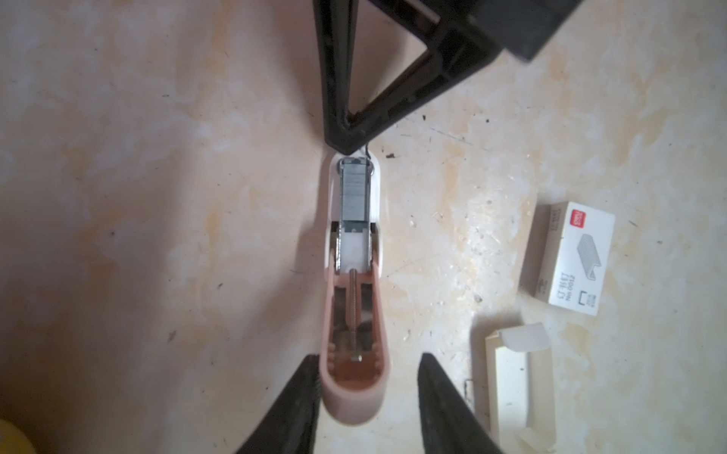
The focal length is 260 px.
(1) If you had to move the open white tray @ (515, 376) by hand to line it up with the gripper, which sideways direction in the image would you move it?
Solution: left
(2) Of the opened pale-pink plastic stapler and the white printed cardboard box @ (567, 259), which one is closer to the gripper's fingertips?
Solution: opened pale-pink plastic stapler
(3) Which vertical direction in the frame gets the open white tray @ (515, 376) over to the white printed cardboard box @ (567, 259)?
Solution: up
